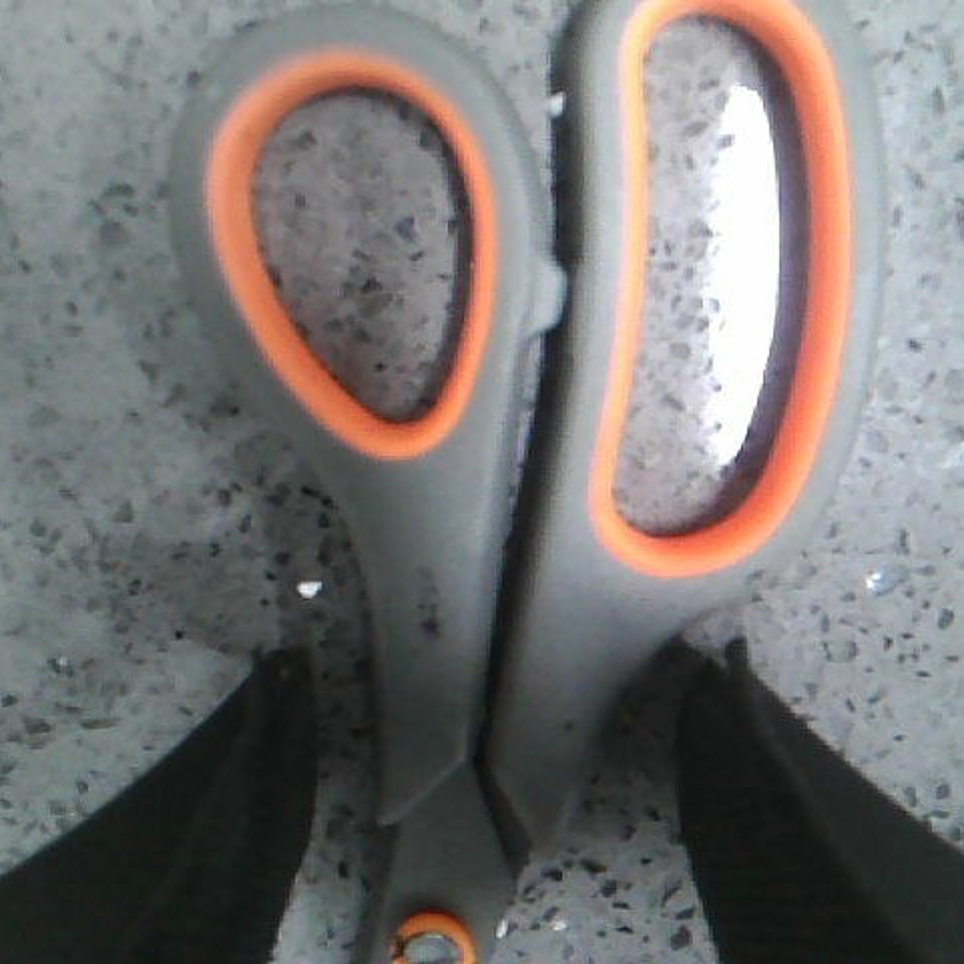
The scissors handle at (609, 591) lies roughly 2.0cm from the fingertips.
